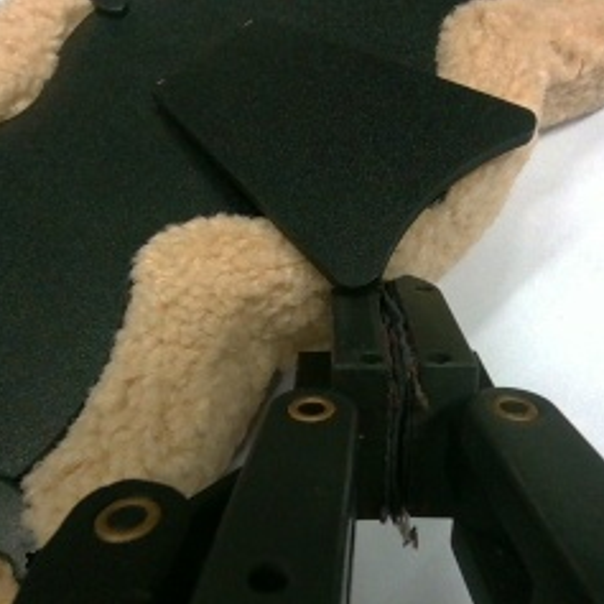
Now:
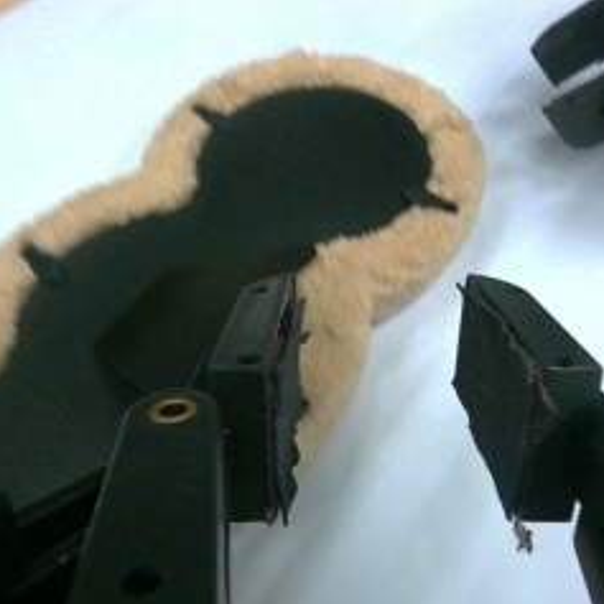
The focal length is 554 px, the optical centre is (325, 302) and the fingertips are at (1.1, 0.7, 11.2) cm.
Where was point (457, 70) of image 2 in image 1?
out of view
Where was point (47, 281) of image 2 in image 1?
[102, 9]
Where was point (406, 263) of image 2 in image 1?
out of view
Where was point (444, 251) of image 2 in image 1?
out of view
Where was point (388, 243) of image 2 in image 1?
[584, 1]
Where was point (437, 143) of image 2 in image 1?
out of view
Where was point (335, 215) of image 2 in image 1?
out of view
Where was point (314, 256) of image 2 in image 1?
[472, 4]
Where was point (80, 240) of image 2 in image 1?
out of view
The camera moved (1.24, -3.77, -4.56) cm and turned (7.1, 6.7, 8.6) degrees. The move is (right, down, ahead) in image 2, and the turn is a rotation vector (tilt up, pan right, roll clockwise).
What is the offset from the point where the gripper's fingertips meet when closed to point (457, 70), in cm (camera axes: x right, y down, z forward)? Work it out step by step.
Match in image 1: out of view, so can't triangulate
Estimated depth: about 28.0 cm
Right of the camera = (x - centre x) * depth / focal length = (457 - 325) * 28.0 / 554 = 6.7 cm
Down from the camera = (y - centre y) * depth / focal length = (70 - 302) * 28.0 / 554 = -11.7 cm
Offset = (right, down, depth) - fingertips = (6.7, -11.7, 28.0) - (1.1, 0.7, 11.2) = (5.6, -12.4, 16.8) cm
Would closing now pinch that exact spot? no
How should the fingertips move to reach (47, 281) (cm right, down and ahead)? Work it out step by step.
Match in image 1: (102, 9)
Lens distortion: small
With the camera's turn undone = (102, 9) rotated by (-7.1, -6.7, -8.6) degrees = (0, 118)
Parallax in y = 118 - 281 = -163 px
Pixels from centre = 118 - 302 = -184 px
Depth = (focal length * move down - pixels from centre * move ahead) / parallax = (554 * (-3.77) - (-184) * (-4.56)) / (-163) = (-2088.58 - 839.04) / (-163) = -2927.62 / (-163) = 18.0 cm
Right of the camera = (x - centre x) * depth / focal length = (47 - 325) * 18.0 / 554 = -9.0 cm
Down from the camera = (y - centre y) * depth / focal length = (281 - 302) * 18.0 / 554 = -0.7 cm
Offset = (right, down, depth) - fingertips = (-9.0, -0.7, 18.0) - (1.1, 0.7, 11.2) = (-10.1, -1.4, 6.8) cm
Would closing now pinch that exact spot? no
